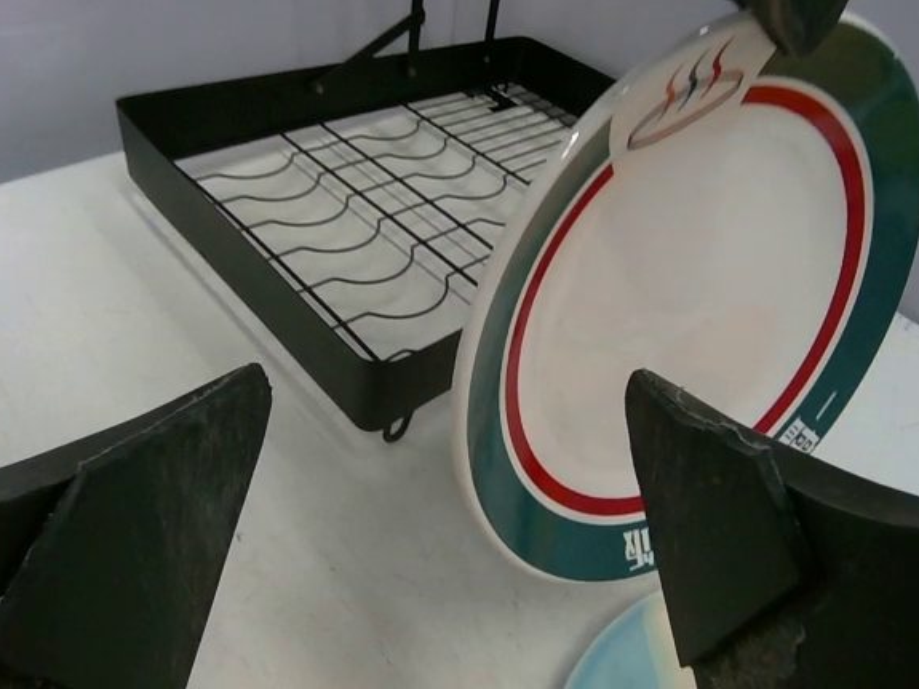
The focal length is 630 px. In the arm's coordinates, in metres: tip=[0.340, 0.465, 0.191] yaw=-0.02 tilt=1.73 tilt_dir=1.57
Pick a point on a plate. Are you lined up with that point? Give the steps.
Plate: pixel (713, 237)
Going straight down, the gripper lands at: (409, 651)
Gap right in the image: about 0.091 m
Gap up in the image: about 0.081 m
Image right, in the arm's axes = (cos(yaw), sin(yaw)) = (cos(-0.02), sin(-0.02)) = (1.000, -0.020)
Image up, in the arm's axes = (-sin(yaw), cos(yaw)) = (0.020, 1.000)
Move = gap right * image right + gap up * image up = 0.091 * (1.000, -0.020) + 0.081 * (0.020, 1.000) = (0.093, 0.079) m
New position = tip + move = (0.340, 0.465) + (0.093, 0.079) = (0.433, 0.544) m
Length of the move = sqrt(0.093^2 + 0.079^2) = 0.122 m
Lined up (within 0.02 m)? 0.122 >= 0.02, so no
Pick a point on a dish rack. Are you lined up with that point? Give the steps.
Dish rack: pixel (350, 189)
Going straight down, the gripper lands at: (409, 651)
Gap right in the image: about -0.068 m
Gap up in the image: about 0.305 m
Image right, in the arm's axes = (cos(yaw), sin(yaw)) = (cos(-0.02), sin(-0.02)) = (1.000, -0.020)
Image up, in the arm's axes = (-sin(yaw), cos(yaw)) = (0.020, 1.000)
Move = gap right * image right + gap up * image up = -0.068 * (1.000, -0.020) + 0.305 * (0.020, 1.000) = (-0.062, 0.306) m
New position = tip + move = (0.340, 0.465) + (-0.062, 0.306) = (0.278, 0.771) m
Length of the move = sqrt((-0.062)^2 + 0.306^2) = 0.312 m
Lined up (within 0.02 m)? 0.312 >= 0.02, so no
